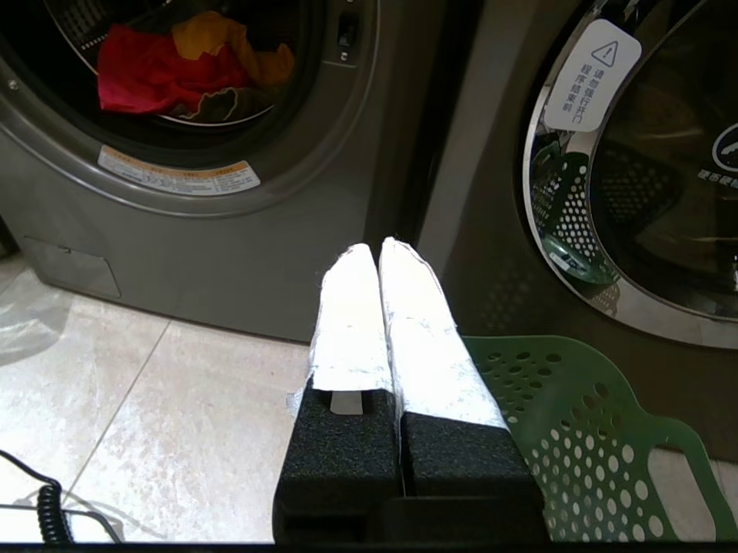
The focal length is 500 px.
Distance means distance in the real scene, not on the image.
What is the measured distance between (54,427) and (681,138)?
0.922m

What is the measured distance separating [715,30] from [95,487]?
905 mm

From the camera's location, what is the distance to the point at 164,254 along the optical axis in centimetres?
76.8

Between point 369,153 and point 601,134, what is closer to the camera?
point 601,134

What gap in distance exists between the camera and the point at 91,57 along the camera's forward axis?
0.695m

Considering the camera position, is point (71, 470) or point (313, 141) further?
point (71, 470)

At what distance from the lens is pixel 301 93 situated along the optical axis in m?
0.570

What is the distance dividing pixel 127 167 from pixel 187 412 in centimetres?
40.6

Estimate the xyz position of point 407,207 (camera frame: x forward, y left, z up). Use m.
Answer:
(0.678, -0.048, 0.094)

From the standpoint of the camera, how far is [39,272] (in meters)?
0.885

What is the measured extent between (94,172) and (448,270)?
52.4cm

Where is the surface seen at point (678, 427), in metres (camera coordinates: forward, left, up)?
(0.515, -0.309, -0.151)

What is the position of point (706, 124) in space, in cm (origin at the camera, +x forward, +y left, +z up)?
(45.9, -29.9, 13.6)

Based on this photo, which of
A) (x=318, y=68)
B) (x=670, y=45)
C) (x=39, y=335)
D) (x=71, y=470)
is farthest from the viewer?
(x=39, y=335)

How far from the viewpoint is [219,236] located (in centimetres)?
71.5

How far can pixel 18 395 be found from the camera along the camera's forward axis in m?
0.780

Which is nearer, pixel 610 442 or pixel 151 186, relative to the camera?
pixel 610 442

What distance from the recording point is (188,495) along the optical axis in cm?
72.0

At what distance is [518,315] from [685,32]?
1.261 feet

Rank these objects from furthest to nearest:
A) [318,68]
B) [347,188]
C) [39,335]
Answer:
[39,335]
[347,188]
[318,68]

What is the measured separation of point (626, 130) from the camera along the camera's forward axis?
1.559 feet

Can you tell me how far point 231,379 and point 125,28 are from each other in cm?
59.5

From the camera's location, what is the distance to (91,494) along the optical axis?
701 millimetres
